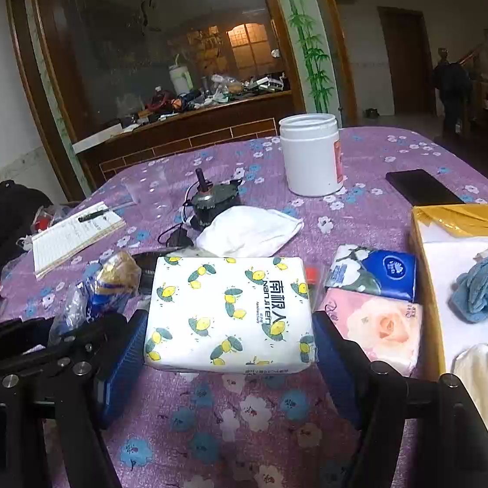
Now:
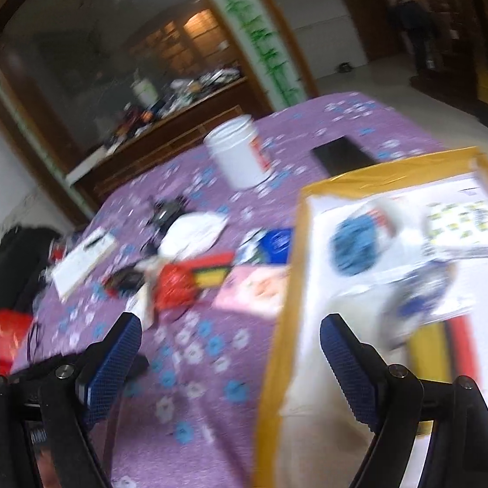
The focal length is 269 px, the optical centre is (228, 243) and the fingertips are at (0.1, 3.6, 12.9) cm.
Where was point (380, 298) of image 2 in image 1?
out of view
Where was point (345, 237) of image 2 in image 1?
[481, 278]
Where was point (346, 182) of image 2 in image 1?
[458, 214]
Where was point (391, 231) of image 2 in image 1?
out of view
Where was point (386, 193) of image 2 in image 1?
out of view
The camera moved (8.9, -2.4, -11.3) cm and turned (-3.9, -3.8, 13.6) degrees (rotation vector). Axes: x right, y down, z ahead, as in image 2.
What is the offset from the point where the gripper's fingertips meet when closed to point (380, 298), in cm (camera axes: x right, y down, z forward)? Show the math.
Match in image 1: out of view, so can't triangulate
Depth by eye ≈ 18.1 cm
Right of the camera ≈ 11.8 cm
Down from the camera ≈ 4.2 cm
Offset = (right, down, depth) - fingertips = (11.8, 4.2, 18.1) - (0.1, 3.6, 12.9) = (11.7, 0.6, 5.2) cm
Between the fingers? no
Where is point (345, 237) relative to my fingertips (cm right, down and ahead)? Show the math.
Match in image 1: (481, 278)
Lens distortion: too large to triangulate
Depth by eye ≈ 21.3 cm
Right of the camera ≈ 9.9 cm
Down from the camera ≈ -0.6 cm
Offset = (right, down, depth) - fingertips = (9.9, -0.6, 21.3) - (0.1, 3.6, 12.9) = (9.8, -4.2, 8.4) cm
Between the fingers? no
